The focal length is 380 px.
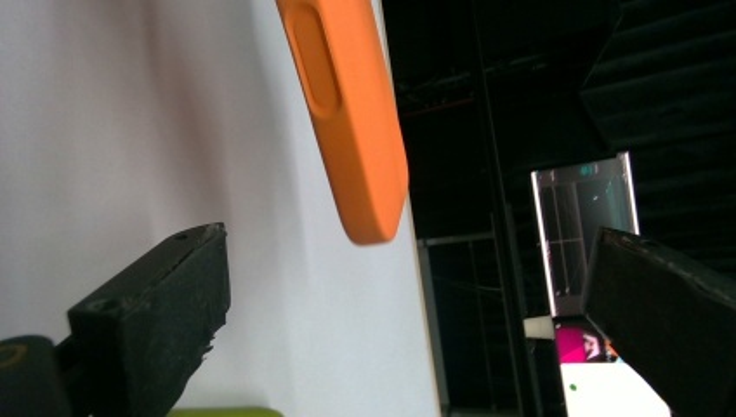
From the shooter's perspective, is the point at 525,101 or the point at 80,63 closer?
the point at 80,63

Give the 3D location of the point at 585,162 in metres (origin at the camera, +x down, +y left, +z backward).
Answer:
(-0.167, -0.794, -1.366)

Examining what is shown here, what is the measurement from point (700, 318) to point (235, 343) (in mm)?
155

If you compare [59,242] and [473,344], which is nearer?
[59,242]

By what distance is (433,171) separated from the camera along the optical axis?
5.169 feet

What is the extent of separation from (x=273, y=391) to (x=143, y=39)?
161 mm

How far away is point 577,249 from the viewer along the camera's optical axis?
1416 mm

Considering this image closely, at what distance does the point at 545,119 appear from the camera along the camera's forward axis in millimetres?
1525

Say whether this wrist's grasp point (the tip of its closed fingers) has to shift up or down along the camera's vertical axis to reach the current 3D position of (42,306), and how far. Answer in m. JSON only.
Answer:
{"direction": "down", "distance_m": 0.019}

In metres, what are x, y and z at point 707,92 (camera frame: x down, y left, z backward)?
(-0.556, -1.637, -1.808)

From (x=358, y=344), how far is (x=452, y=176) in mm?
1314

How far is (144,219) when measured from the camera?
13.1 centimetres

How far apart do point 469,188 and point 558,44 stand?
2.001ft

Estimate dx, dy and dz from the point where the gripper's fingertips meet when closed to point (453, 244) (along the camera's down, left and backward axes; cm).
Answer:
(16.3, -40.1, -168.4)

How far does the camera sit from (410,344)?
0.382m

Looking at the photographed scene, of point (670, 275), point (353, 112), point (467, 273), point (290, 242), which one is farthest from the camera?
point (467, 273)

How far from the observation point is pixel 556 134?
1.465 m

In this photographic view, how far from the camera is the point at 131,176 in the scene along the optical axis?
12.9cm

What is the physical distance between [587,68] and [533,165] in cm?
51.0

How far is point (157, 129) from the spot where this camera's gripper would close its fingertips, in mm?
100

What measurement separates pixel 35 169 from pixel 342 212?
0.085m

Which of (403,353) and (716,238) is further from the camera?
(716,238)

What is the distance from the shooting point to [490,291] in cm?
179.1

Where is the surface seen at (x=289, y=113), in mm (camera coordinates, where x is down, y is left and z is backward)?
(-59, 49, -236)

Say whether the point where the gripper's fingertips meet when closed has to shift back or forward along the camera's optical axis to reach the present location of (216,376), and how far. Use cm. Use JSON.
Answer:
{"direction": "forward", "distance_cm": 3.6}

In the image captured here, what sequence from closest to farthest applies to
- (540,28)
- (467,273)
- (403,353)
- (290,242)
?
(290,242) < (403,353) < (540,28) < (467,273)

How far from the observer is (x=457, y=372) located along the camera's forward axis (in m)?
1.891
